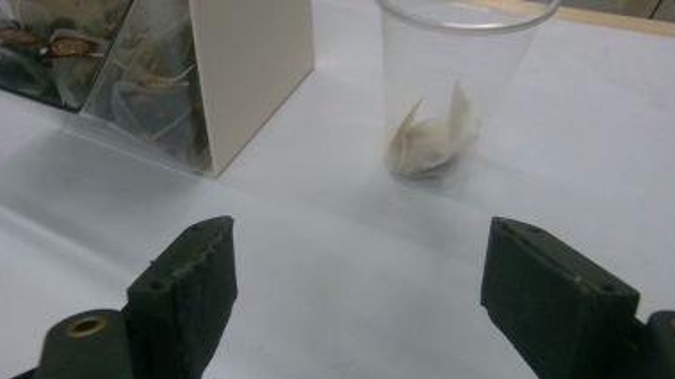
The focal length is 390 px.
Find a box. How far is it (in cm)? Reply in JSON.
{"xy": [170, 73], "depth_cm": 18.1}
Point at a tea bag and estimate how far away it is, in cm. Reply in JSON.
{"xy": [428, 143], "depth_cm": 18.8}
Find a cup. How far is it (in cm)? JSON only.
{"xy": [456, 41], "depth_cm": 13.6}
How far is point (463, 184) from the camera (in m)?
0.214
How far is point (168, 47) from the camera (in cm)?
17.3
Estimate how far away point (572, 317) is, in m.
0.069
